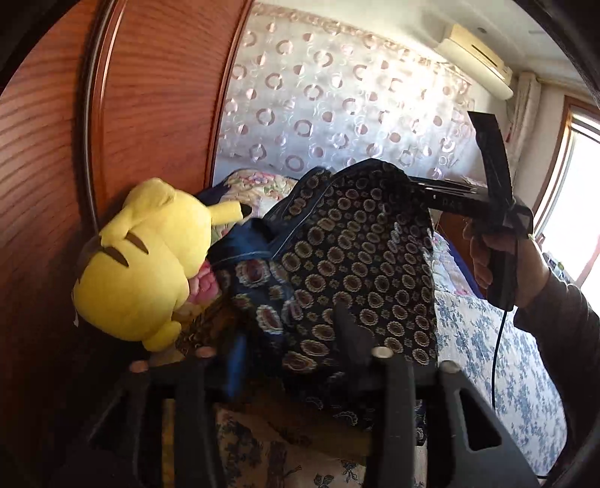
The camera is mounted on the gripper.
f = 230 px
Query: Compared with point (317, 158), is point (146, 300) farther from the camera?
(a) Yes
(b) No
Result: b
Query: From the camera's point of view, is point (180, 200) or point (458, 135) farther away?
(a) point (458, 135)
(b) point (180, 200)
Result: a
Query: For my depth test, please say which of point (461, 165) and point (144, 113) is the farther object.
(a) point (144, 113)
(b) point (461, 165)
Result: b
Query: Distance of point (128, 266) from camera < 20 inches?
(a) No
(b) Yes
Result: b
